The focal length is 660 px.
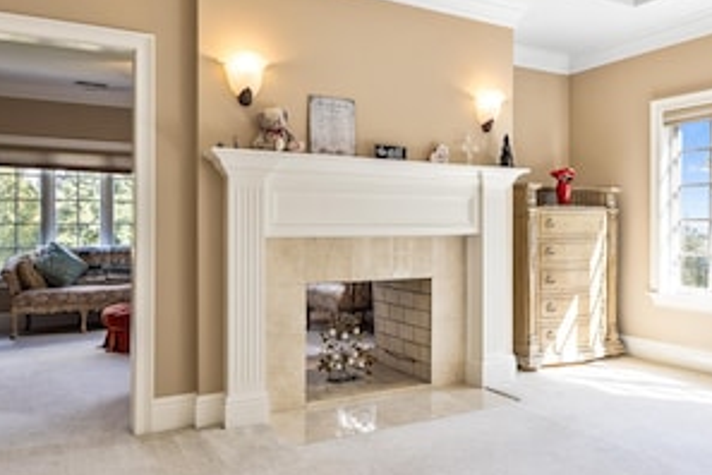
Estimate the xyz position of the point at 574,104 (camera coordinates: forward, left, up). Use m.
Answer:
(5.93, -2.05, 1.23)

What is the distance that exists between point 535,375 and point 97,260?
548 cm

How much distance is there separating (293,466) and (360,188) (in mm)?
1724

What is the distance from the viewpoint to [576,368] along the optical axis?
16.3 feet

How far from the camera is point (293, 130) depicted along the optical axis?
4.04 meters

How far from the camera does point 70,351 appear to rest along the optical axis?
627 cm

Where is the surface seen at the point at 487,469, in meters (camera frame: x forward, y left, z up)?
(3.04, -0.63, -1.08)

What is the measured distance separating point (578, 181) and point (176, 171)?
368 centimetres

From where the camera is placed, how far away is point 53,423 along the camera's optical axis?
402cm

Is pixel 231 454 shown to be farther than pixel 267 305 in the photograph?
No

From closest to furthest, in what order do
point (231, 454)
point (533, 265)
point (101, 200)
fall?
1. point (231, 454)
2. point (533, 265)
3. point (101, 200)

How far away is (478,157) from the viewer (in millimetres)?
4701

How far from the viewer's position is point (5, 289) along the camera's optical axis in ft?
25.3

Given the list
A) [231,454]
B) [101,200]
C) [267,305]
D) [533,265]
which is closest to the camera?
[231,454]

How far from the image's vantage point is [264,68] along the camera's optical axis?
396cm

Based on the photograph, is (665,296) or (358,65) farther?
(665,296)

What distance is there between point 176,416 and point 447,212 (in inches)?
81.8

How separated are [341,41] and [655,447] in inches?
116

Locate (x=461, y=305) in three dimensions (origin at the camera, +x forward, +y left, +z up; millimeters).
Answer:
(4683, -780, -489)

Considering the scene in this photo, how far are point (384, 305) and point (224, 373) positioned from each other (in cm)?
176

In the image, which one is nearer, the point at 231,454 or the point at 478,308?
the point at 231,454

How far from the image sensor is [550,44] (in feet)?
18.3

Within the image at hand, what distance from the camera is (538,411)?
12.8 ft
